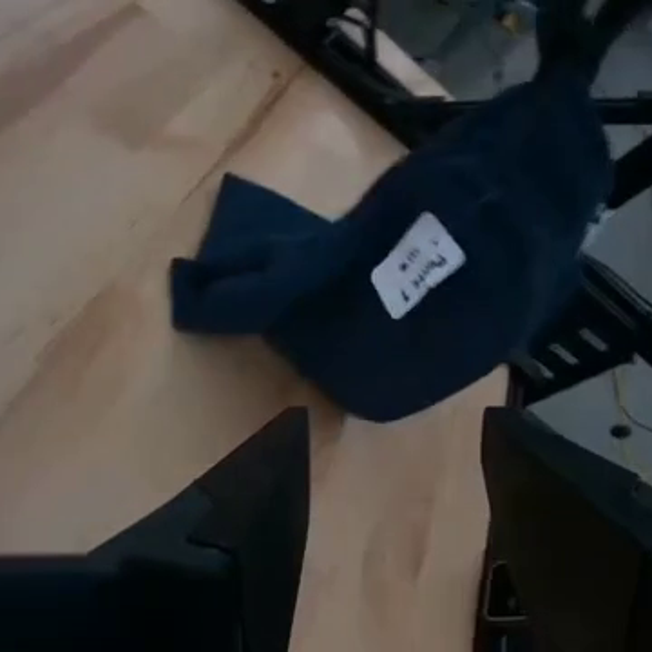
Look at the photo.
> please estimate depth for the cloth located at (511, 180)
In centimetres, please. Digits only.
27.9
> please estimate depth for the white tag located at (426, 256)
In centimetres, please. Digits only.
30.7
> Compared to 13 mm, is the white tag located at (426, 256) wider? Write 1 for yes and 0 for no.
1
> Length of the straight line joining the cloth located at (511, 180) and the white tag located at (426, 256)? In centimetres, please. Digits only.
5.7
